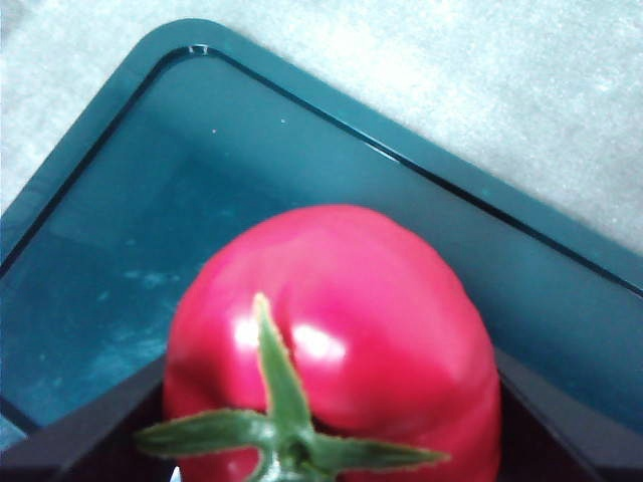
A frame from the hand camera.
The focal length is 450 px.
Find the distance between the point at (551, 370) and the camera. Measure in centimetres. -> about 14.0 cm
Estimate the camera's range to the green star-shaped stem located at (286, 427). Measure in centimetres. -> about 7.6 cm
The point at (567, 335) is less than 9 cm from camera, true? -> nope
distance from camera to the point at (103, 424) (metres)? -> about 0.080 m
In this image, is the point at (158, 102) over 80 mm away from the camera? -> yep
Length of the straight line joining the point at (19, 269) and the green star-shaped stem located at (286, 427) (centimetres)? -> about 12.9 cm
